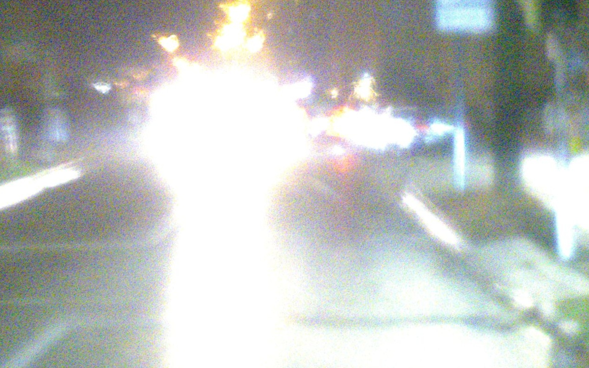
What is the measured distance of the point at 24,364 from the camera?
940cm

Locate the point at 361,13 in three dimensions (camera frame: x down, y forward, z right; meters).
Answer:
(-2.66, 25.26, 1.05)

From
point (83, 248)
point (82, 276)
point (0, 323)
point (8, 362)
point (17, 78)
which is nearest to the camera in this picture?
point (8, 362)

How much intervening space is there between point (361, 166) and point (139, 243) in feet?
27.4

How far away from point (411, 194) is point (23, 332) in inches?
577

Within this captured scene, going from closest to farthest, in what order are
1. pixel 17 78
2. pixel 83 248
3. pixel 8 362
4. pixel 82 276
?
pixel 8 362, pixel 82 276, pixel 83 248, pixel 17 78

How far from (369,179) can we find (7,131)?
47.4ft

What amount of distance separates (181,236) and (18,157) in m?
19.7

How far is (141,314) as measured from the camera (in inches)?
470

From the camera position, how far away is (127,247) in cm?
1733

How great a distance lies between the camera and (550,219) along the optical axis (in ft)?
59.1

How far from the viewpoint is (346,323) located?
37.7 feet

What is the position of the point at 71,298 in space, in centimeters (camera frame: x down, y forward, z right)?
(89, 1275, -176)

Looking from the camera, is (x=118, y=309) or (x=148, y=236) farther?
(x=148, y=236)

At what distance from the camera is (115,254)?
1651 centimetres

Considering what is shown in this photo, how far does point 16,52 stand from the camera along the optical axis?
123 ft

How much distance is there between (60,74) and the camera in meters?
37.8

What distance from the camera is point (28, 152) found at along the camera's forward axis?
37.5m

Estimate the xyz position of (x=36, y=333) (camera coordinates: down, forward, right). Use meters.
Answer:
(1.00, 10.84, -1.72)

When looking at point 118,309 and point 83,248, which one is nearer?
point 118,309

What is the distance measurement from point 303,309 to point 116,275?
3.19 meters

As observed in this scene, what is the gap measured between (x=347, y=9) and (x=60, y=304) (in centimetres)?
1352

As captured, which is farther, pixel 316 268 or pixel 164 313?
pixel 316 268
